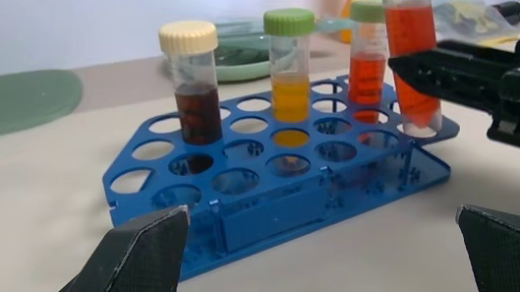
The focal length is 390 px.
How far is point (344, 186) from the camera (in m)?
0.279
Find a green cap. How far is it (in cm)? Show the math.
Position in the image: (282, 22)
Opposite edges: (263, 22), (314, 22)
Apparent size = 314 - 263 = 51 px
Physical size ≈ 3.2 cm
Distance from the camera = focal length · physical size / apparent size = 390 · 3.2 / 51 = 24.5 cm
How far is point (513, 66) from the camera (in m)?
0.207
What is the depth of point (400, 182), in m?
0.288
